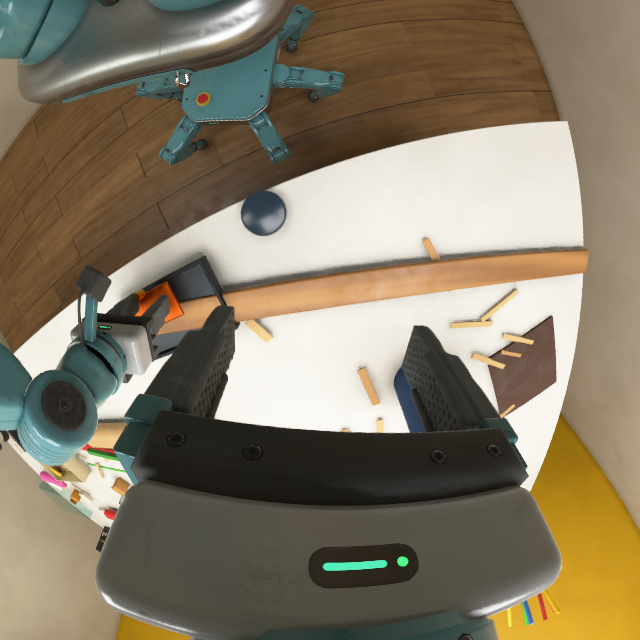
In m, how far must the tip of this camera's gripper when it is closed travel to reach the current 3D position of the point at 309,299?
0.264

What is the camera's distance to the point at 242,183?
1.009 m

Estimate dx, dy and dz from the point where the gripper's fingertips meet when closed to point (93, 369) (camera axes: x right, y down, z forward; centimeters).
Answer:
(-20.3, 3.4, 4.4)

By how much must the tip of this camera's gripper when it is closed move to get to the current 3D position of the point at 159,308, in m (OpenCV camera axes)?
(-0.205, -0.025, 0.173)

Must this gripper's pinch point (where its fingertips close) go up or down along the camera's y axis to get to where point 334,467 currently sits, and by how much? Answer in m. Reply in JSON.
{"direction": "down", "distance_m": 0.021}

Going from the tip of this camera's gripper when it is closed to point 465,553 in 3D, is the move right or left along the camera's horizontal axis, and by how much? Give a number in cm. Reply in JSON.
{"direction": "right", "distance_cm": 2.5}

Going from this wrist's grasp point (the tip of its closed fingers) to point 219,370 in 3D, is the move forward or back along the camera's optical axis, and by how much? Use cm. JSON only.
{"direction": "back", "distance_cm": 3.2}

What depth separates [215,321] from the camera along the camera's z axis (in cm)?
12.5

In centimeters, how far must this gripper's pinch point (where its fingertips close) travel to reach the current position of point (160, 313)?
27.3

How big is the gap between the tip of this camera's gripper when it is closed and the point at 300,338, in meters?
0.319

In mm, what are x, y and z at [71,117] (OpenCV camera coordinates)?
(-1201, -979, 763)

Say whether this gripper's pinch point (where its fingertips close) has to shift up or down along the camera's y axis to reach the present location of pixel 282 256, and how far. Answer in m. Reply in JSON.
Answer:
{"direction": "up", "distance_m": 0.102}

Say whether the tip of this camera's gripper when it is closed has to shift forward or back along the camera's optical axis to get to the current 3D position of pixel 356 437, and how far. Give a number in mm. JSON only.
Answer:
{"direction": "back", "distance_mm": 89}

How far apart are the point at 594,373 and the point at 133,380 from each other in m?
2.207

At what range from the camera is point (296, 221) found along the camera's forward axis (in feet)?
1.266

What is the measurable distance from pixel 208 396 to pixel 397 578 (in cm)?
9.3

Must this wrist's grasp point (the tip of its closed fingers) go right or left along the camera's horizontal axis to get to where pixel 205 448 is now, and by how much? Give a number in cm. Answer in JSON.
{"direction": "left", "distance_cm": 2.7}

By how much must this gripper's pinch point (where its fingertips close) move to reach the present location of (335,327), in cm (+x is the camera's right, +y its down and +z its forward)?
(2.3, 0.2, 30.9)

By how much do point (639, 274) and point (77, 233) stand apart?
2.689m

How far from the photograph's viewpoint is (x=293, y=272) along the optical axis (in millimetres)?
419
